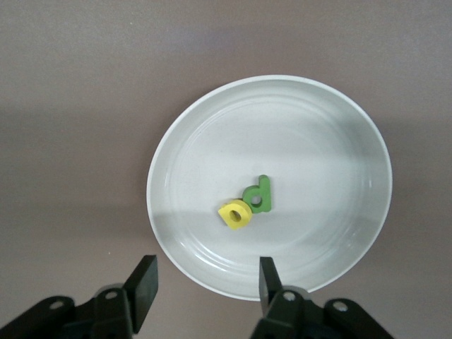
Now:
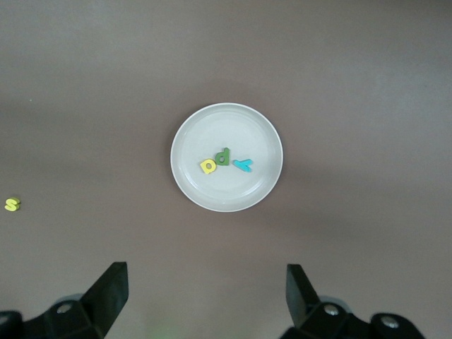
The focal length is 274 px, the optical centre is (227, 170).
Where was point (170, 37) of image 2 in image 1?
out of view
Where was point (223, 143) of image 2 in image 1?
[255, 166]
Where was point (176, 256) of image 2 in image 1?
out of view
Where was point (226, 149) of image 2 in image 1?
[263, 178]
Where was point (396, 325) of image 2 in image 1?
on the gripper
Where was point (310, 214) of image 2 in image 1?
[445, 271]
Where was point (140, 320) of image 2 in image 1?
out of view
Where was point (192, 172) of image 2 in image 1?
[202, 233]
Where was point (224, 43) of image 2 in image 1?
out of view
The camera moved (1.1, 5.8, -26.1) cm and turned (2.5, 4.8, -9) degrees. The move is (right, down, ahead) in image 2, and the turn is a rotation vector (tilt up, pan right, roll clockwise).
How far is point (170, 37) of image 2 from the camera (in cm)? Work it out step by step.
Match in image 1: out of view, so can't triangulate
Estimated depth ≈ 44.7 cm
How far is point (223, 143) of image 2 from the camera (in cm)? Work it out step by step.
Match in image 1: (255, 166)
Lens distortion: small
With the camera's turn undone = (255, 166) rotated by (-2.5, -4.8, 9) degrees = (231, 181)
Parallax in y = 181 - 143 = 38 px
Pixels from centre = 181 - 170 = 11 px
Depth = (focal length · move down - pixels from centre · move ahead) / parallax = (274 · 5.8 - 11 · (-26.1)) / 38 = (1589.2 - (-287.1)) / 38 = 1876.3 / 38 = 49.4 cm
